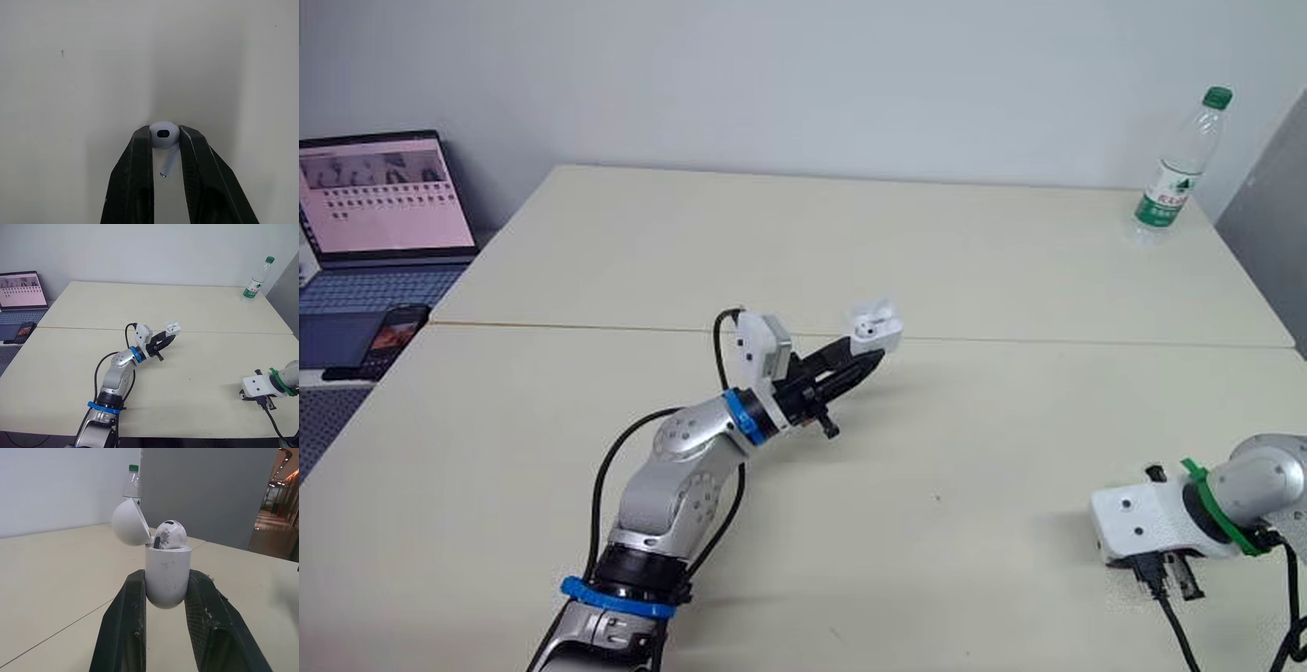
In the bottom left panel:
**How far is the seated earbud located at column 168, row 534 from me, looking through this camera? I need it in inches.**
3.0in

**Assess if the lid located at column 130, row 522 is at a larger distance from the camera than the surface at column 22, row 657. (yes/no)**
no

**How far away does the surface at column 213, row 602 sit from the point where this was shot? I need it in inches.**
2.6in

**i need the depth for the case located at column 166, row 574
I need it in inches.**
3.0in

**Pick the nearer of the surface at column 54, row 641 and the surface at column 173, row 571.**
the surface at column 173, row 571

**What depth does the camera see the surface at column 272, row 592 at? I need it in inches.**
13.8in

